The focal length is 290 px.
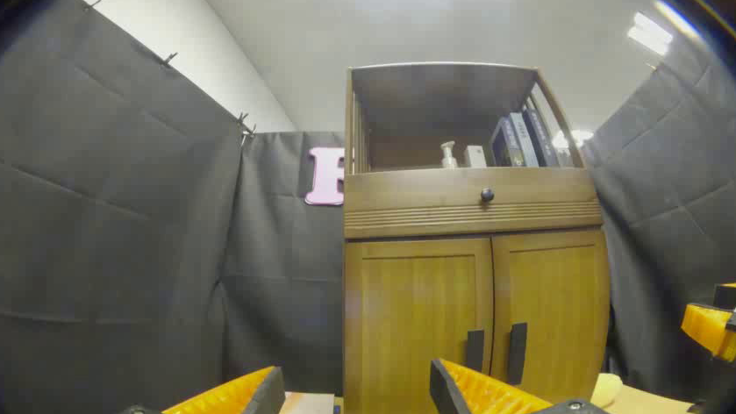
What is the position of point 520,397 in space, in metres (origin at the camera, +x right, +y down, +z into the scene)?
(0.069, 0.092, 0.082)

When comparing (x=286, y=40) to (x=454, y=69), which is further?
(x=286, y=40)

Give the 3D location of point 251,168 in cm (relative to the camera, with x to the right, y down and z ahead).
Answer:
(-58.1, -22.7, 131.3)

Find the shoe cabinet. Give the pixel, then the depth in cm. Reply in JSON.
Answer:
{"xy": [474, 262], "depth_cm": 50.1}

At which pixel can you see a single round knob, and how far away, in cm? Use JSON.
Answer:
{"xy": [487, 194], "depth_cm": 52.8}

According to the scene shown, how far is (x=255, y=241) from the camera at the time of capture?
3.664 ft

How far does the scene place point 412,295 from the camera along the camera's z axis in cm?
49.5

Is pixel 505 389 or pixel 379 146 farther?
pixel 379 146

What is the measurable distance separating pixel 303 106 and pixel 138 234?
256.7cm

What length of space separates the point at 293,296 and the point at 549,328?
91.2 cm

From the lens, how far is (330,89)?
2.600 m

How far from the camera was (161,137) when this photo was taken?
2.831 ft

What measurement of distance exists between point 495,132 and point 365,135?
45.1 centimetres

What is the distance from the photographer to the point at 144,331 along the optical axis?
579 millimetres

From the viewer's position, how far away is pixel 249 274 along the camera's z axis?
3.429ft

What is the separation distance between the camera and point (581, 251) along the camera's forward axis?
17.45 inches

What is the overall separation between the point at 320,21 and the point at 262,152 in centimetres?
148.8

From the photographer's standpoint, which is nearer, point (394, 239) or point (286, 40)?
point (394, 239)

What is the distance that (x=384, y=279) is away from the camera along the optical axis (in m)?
0.512
